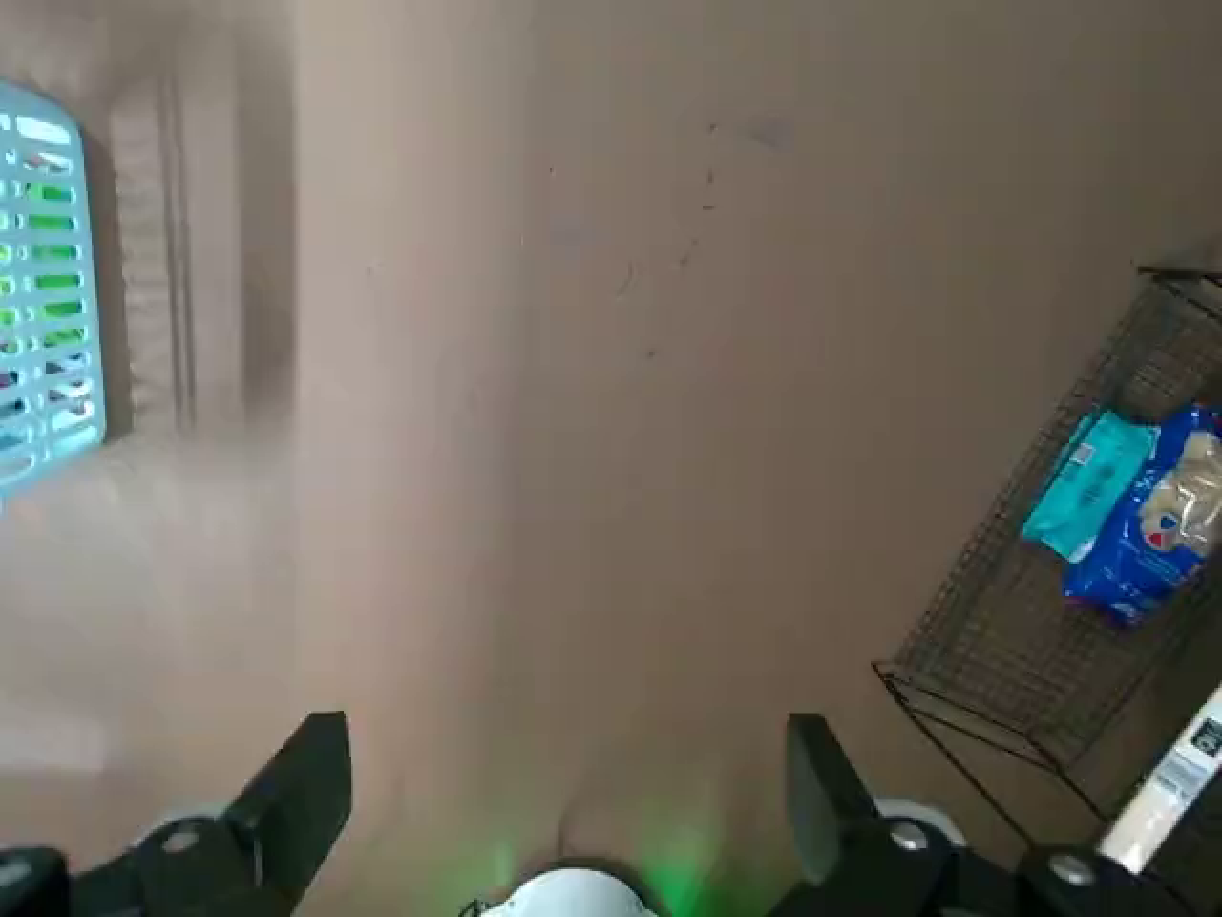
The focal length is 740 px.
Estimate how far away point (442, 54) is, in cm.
51.8
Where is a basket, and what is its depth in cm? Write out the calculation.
Pixel: (48, 287)
Opposite edges: (57, 102), (57, 463)
Apparent span = 463 − 102 = 361 px
Actual span ≈ 24.6 cm
Depth = focal length × actual span ÷ apparent span = 740 × 24.6 ÷ 361 = 50.4 cm
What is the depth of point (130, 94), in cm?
51.9
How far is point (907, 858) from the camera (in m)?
0.091
